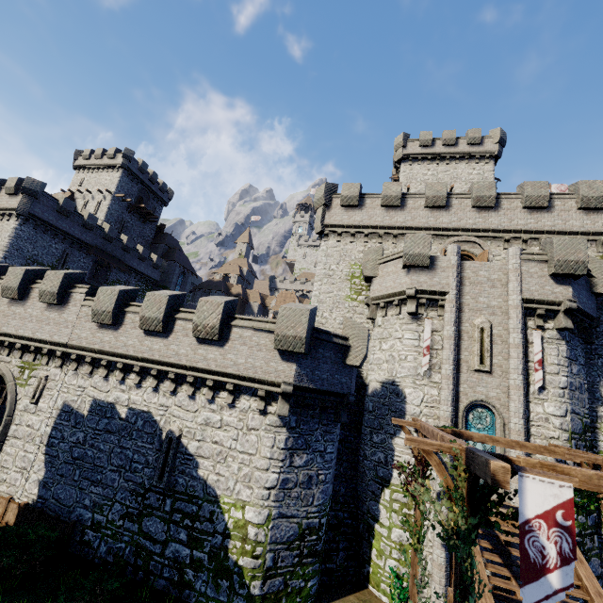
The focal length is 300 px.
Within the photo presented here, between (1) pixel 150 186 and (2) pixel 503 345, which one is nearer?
(2) pixel 503 345

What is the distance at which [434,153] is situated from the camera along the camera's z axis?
34.6 m

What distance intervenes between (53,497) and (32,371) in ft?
21.4

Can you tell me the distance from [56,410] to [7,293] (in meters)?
7.73

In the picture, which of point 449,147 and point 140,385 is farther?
point 449,147

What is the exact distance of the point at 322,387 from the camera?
13.2 m

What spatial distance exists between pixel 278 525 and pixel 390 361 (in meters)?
9.44

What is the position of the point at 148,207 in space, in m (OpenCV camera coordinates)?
(-26.60, -16.29, 52.38)

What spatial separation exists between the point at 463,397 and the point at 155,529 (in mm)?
14845

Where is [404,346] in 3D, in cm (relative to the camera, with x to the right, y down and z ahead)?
(558, 242, 1630)

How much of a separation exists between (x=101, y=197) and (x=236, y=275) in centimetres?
2973

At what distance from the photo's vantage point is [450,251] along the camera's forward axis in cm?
1655

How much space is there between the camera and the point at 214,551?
11648mm

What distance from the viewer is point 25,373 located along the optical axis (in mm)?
16328

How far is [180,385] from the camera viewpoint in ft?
46.1

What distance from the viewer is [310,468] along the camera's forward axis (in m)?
12.9

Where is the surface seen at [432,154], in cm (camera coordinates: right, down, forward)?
(1515, -1689, 3475)

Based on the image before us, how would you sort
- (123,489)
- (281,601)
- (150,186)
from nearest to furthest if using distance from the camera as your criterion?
1. (281,601)
2. (123,489)
3. (150,186)

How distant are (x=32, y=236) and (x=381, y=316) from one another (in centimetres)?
3602

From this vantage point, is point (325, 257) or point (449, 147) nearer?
point (325, 257)

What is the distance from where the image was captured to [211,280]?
2552 inches

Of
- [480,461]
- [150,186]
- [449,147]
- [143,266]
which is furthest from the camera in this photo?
[150,186]

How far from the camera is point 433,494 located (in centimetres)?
1391
